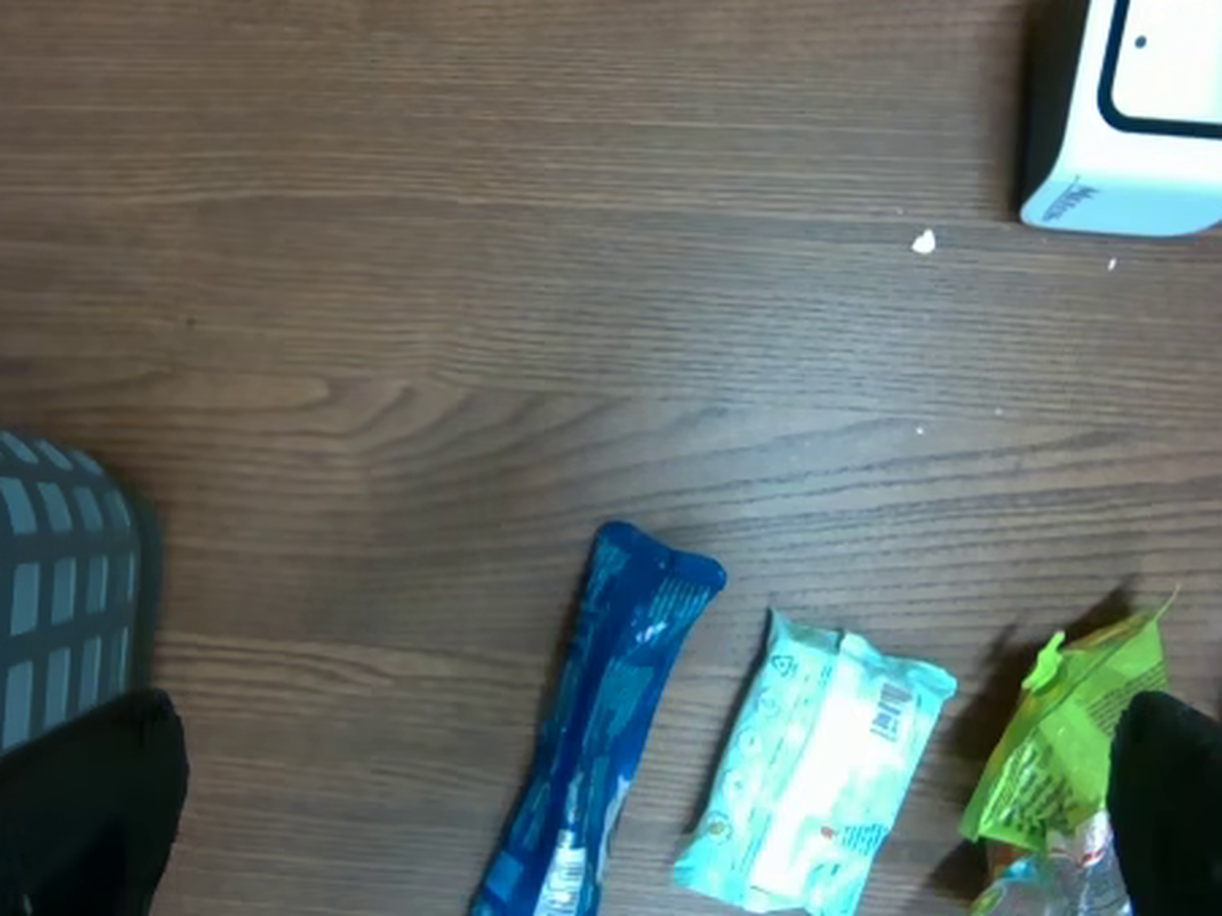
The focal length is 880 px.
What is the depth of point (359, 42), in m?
0.429
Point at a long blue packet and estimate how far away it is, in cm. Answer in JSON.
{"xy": [651, 586], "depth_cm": 37.8}
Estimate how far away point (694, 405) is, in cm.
41.5
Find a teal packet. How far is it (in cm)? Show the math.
Location: (838, 714)
Opposite edges: (726, 743), (898, 810)
Size in pixels = √((898 − 726)² + (810 − 743)²) = 185 px
Real size ≈ 7.7 cm
Depth = focal length × real size ÷ size in pixels = 880 × 7.7 ÷ 185 = 36.6 cm
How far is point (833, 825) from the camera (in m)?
0.370
